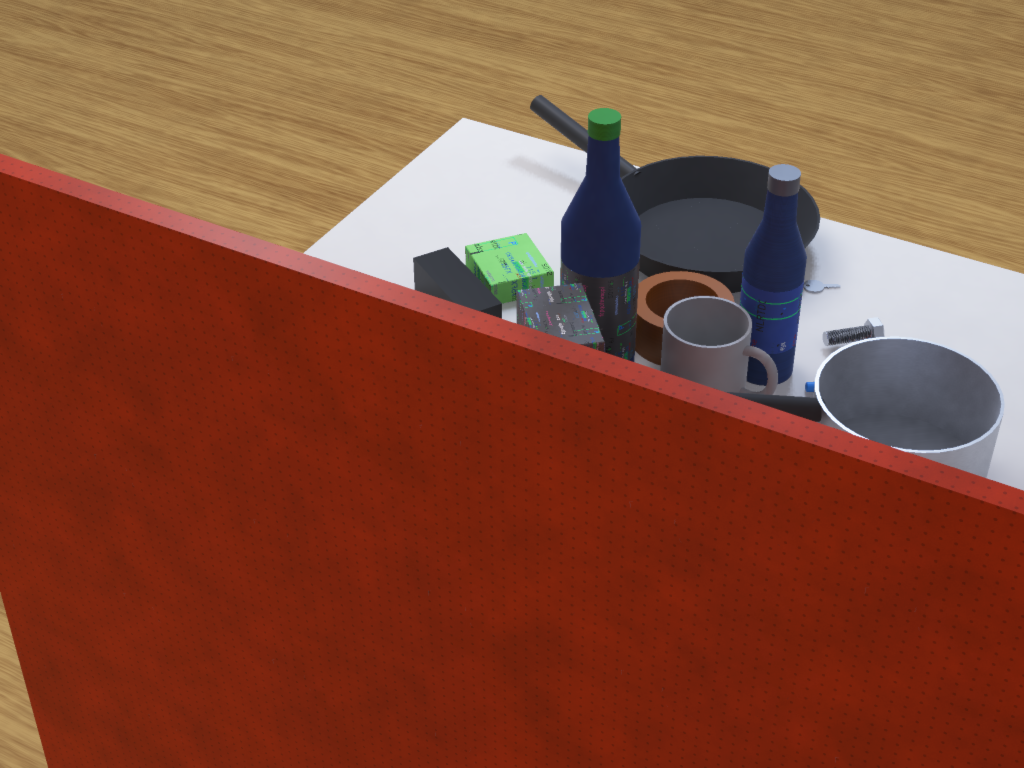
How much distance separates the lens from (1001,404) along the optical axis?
1520 mm

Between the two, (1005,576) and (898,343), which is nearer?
(1005,576)

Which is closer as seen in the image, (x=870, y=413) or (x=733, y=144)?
(x=870, y=413)

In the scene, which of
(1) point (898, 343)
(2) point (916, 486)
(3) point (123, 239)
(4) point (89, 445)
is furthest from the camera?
(1) point (898, 343)

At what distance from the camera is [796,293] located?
5.364ft

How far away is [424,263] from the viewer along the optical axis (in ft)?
5.89

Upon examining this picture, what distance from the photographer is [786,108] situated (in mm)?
3675

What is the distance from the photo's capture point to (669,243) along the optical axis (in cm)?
189.3

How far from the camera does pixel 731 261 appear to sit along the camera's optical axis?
1.86 m

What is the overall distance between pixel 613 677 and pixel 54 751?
77.9 cm

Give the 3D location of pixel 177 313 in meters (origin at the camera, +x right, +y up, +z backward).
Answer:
(-0.246, 0.052, -1.237)

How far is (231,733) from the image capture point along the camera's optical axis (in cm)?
154.0

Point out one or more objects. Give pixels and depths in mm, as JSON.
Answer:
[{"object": "box", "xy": [509, 266], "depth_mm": 1816}, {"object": "key", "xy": [817, 286], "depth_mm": 1827}]

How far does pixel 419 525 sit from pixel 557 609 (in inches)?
4.68

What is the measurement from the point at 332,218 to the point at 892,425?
188.1 centimetres

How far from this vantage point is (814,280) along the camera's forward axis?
1.84 m

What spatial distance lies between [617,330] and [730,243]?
1.048 ft

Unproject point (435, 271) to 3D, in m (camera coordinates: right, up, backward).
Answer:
(-0.081, 0.119, -1.784)
